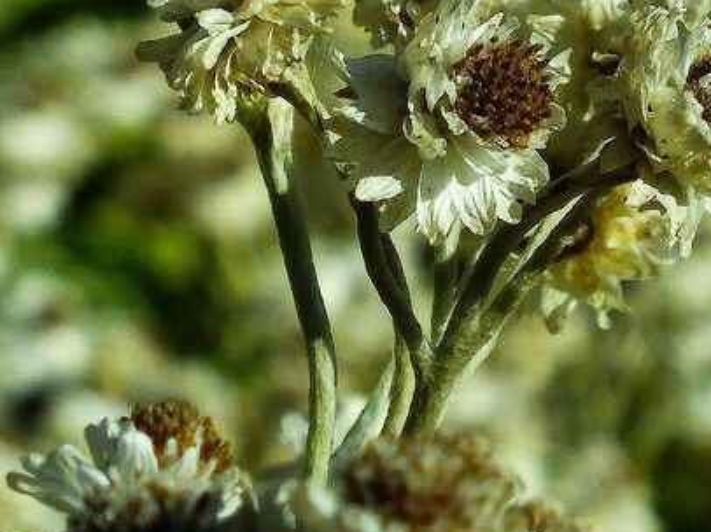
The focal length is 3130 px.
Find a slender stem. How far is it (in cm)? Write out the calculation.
Position in the image: (298, 279)
Edge pixels: (270, 107), (326, 475)
Size in pixels = √((326 − 270)² + (475 − 107)²) = 372 px
Real size ≈ 1.5 cm
Depth = focal length × real size / size in pixels = 3130 × 1.5 / 372 = 12.6 cm
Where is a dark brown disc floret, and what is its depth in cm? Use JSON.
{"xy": [505, 91], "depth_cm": 12.3}
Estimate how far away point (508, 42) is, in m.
0.12
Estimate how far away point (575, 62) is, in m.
0.13
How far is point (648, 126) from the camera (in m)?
0.12
